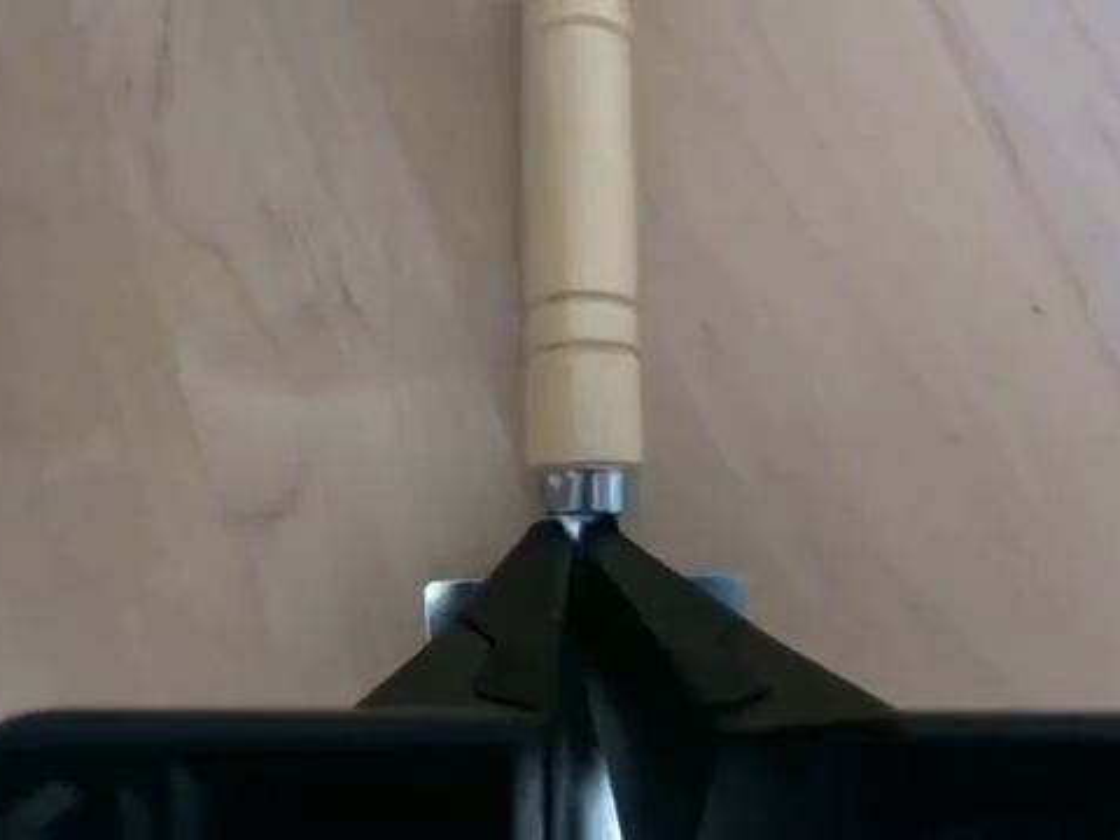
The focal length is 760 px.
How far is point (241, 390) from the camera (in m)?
0.100
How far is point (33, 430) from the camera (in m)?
0.100
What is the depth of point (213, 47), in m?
0.102
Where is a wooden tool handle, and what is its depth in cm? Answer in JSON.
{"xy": [584, 407], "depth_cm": 9.2}
